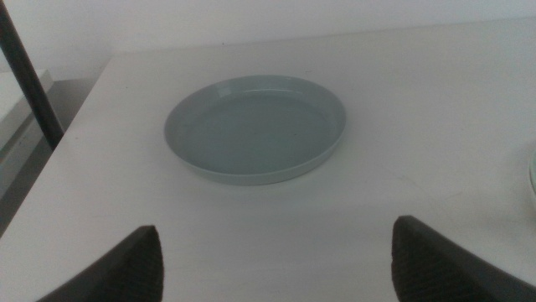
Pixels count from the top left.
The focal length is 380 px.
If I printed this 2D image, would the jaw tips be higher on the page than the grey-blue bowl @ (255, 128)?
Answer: No.
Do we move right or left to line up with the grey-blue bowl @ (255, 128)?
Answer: Left.
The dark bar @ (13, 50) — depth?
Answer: 14.5 inches.
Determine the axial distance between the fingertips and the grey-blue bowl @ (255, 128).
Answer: 11.3 inches.
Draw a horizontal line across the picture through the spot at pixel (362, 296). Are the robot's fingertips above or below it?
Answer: Above.
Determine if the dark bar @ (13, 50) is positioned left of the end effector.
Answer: Yes.
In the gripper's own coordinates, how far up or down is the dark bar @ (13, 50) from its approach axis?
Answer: 1.2 inches up.
